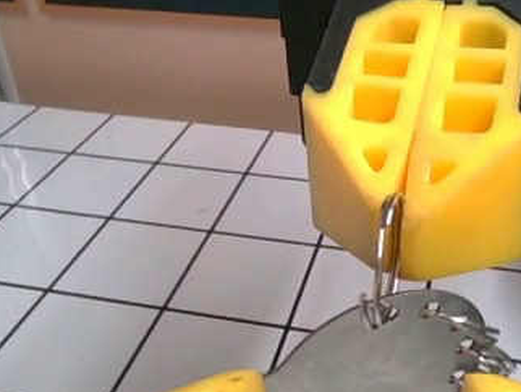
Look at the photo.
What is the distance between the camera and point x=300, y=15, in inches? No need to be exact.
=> 7in.
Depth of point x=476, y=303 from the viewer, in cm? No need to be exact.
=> Roughly 49cm from the viewpoint.
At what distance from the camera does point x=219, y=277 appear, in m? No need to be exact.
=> Its depth is about 0.54m.
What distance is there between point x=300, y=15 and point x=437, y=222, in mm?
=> Around 90mm, point to point.
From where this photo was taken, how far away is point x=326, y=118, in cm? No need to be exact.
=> The depth is 13cm.
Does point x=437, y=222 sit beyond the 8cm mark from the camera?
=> yes
